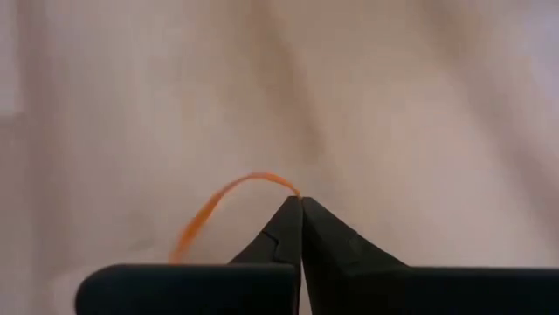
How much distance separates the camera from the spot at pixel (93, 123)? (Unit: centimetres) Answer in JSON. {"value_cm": 13.4}
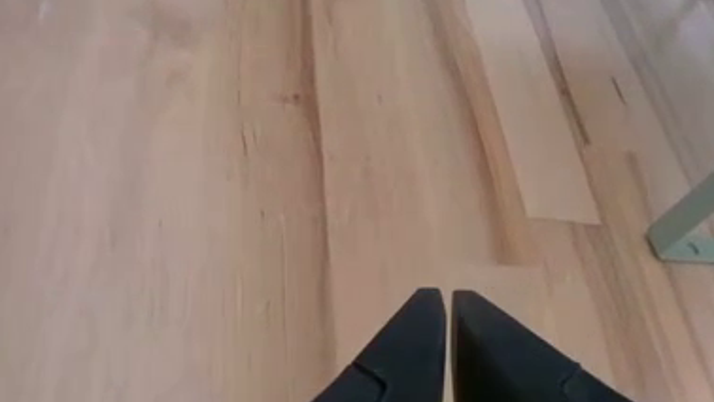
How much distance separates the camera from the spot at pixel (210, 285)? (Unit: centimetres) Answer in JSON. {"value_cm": 20.6}
